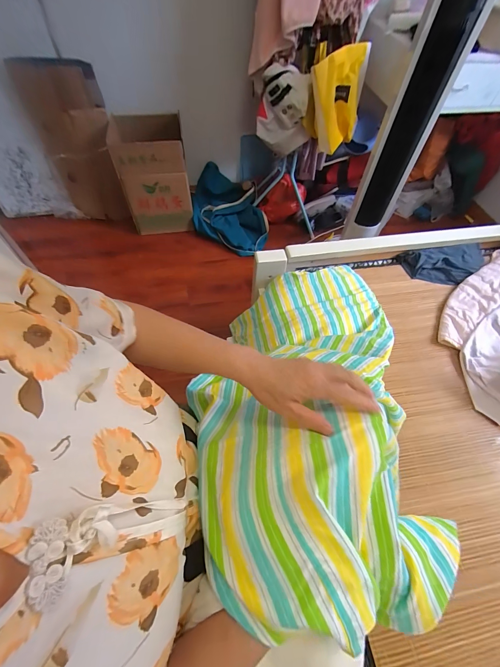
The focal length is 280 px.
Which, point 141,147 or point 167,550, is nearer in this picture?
point 167,550

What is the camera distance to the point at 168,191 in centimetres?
143.6

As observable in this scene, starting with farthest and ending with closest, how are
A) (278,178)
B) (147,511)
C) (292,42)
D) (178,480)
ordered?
(278,178) → (292,42) → (178,480) → (147,511)

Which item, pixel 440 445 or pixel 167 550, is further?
pixel 440 445

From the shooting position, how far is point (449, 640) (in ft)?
1.611

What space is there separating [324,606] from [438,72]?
1.324m

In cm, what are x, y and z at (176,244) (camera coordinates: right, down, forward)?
(-43.5, -52.7, 168.2)

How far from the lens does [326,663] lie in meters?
0.332

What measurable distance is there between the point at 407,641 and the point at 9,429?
2.306 ft

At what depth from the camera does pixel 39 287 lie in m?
0.240

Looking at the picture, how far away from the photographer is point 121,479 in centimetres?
24.2

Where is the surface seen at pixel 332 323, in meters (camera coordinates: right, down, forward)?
(0.217, -0.027, 0.748)

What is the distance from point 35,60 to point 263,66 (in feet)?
3.379

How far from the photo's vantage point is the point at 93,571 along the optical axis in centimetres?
20.5

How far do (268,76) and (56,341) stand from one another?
1.353 meters

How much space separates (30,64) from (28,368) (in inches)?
70.54

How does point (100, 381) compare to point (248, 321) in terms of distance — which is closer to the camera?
point (100, 381)

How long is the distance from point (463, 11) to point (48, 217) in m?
2.025

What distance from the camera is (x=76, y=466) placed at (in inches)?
8.42

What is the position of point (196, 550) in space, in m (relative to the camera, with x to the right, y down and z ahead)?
(-0.061, 0.249, 0.326)

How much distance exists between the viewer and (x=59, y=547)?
184mm

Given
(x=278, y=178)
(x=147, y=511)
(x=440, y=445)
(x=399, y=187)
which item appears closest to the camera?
(x=147, y=511)

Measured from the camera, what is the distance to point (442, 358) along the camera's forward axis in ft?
2.569
